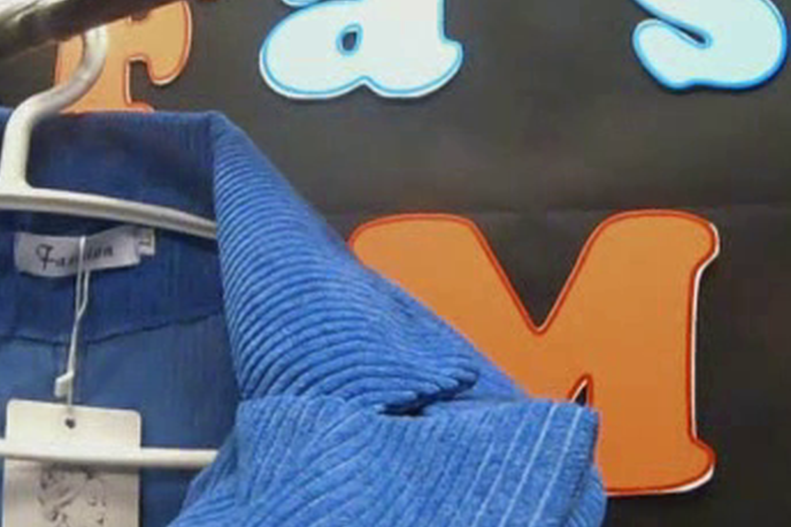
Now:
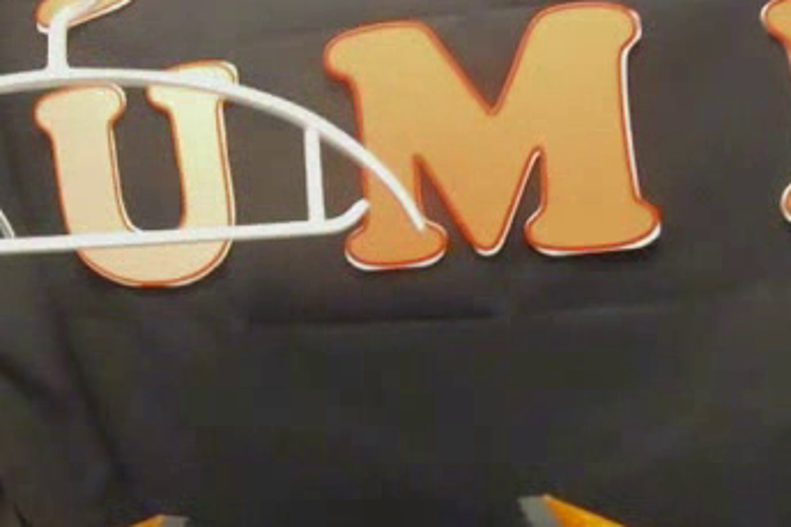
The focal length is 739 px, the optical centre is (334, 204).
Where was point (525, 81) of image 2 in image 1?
[581, 298]
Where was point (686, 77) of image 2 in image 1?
[761, 301]
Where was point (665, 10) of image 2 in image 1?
[746, 224]
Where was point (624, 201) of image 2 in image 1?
[677, 439]
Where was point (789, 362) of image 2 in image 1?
out of view
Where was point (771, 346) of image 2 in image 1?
out of view
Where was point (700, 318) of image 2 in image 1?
out of view
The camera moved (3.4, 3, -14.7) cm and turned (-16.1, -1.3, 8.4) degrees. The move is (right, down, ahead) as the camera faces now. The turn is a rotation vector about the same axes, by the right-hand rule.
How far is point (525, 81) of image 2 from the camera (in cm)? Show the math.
Match in image 1: (581, 298)
Lens distortion: too large to triangulate
Estimated depth ≈ 85.2 cm
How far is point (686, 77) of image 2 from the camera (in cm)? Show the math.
Match in image 1: (761, 301)
Lens distortion: too large to triangulate
Estimated depth ≈ 79.8 cm
